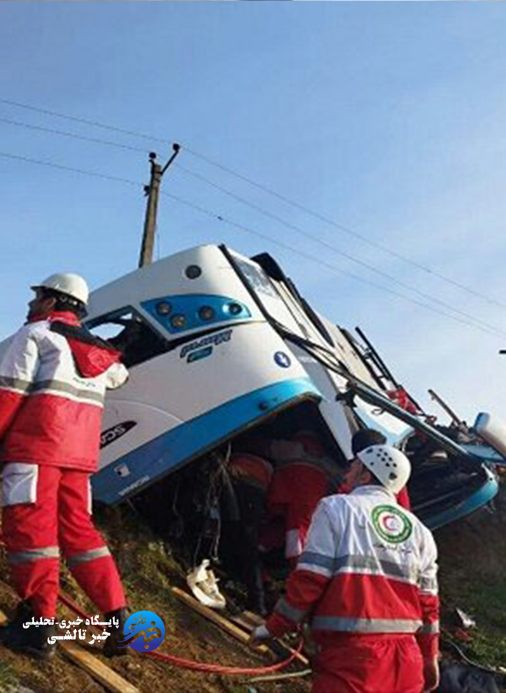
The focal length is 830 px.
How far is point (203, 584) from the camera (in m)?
5.566
